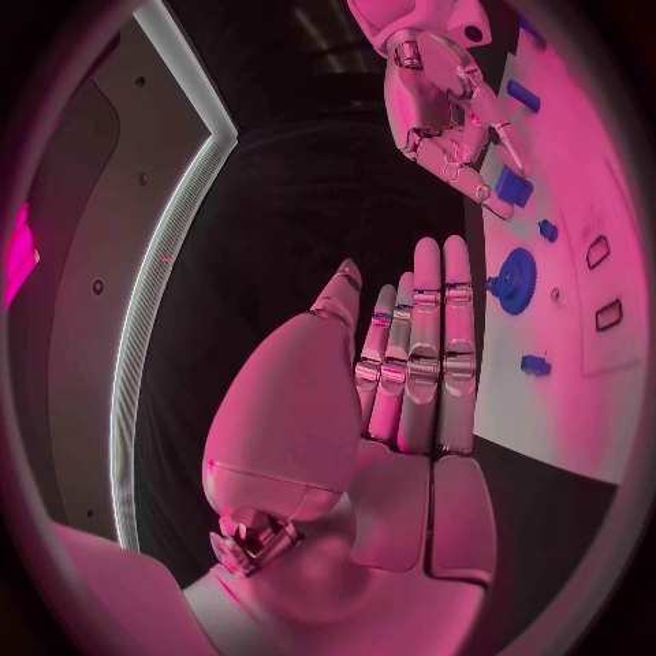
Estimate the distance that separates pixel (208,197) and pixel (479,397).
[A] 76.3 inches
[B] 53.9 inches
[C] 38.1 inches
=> [B]
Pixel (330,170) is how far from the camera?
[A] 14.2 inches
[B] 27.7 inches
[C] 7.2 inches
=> [B]
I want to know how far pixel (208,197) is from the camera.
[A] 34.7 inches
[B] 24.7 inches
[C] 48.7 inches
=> [A]
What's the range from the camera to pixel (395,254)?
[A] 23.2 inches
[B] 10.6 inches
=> [A]
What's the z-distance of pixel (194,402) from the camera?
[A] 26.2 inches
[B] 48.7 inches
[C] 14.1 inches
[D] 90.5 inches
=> [A]
